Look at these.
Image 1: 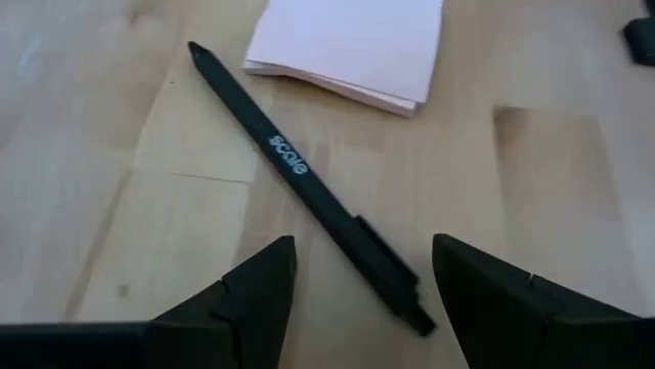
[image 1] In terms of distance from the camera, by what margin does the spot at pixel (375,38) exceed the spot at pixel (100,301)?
Around 3.2 cm deeper.
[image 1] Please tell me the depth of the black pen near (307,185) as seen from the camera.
10.8 cm.
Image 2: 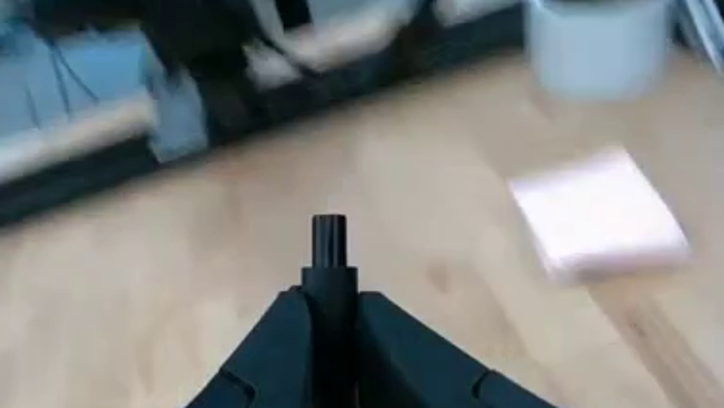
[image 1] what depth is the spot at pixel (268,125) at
It's 11.6 cm away.
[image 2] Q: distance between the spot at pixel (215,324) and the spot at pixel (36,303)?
Best guess: 16.5 cm.
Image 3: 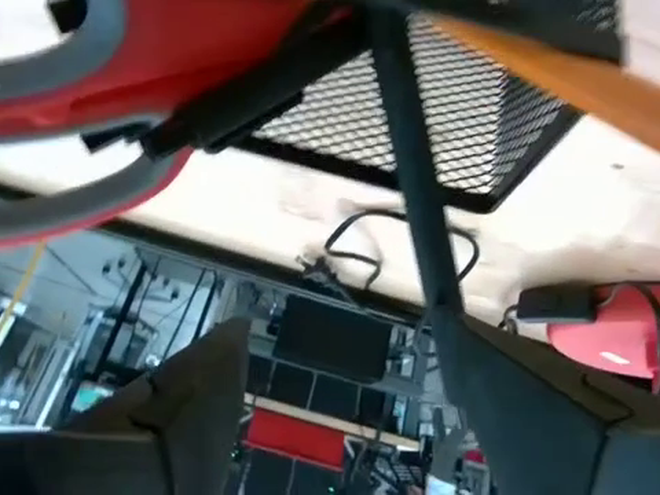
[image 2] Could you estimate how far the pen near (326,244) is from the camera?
That's 11.4 cm.
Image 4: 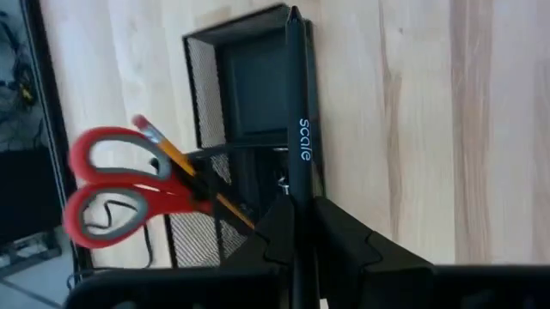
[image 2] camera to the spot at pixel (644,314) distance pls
Somewhere near 35.4 cm.
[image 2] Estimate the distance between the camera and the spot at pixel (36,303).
Maybe 45.7 cm.
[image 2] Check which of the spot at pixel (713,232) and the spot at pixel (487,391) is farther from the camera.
Looks like the spot at pixel (713,232).
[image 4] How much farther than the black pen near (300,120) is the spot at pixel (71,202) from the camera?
I'd say 4.6 cm.
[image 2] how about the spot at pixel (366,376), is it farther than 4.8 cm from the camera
Yes
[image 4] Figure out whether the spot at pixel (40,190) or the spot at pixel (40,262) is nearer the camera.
The spot at pixel (40,190) sits closer.
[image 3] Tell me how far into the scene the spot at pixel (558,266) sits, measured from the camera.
I'd say 32.7 cm.
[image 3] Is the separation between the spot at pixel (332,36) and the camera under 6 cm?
No
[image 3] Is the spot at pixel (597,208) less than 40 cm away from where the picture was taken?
Yes
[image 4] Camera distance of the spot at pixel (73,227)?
14.8 cm, roughly.
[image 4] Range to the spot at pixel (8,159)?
Around 178.9 cm.
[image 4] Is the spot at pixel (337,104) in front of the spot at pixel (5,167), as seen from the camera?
Yes
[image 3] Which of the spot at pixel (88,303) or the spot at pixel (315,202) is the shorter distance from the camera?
The spot at pixel (315,202), I think.
